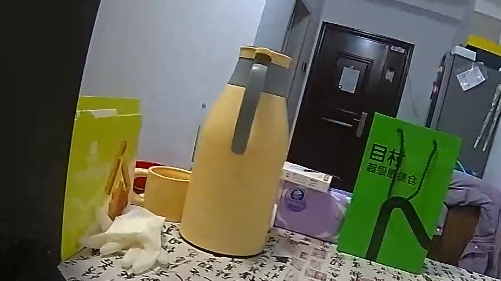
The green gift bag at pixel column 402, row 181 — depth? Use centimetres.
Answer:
That's 74.7 cm.
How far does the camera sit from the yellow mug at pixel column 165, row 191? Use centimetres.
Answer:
That's 69.3 cm.
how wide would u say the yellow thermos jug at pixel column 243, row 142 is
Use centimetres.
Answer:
Close to 13.8 cm.
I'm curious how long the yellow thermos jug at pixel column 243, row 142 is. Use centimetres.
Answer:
Roughly 32.0 cm.
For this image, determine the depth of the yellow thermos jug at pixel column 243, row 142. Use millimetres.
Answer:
About 562 mm.
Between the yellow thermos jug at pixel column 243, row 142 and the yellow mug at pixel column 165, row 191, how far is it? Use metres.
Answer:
~0.211 m
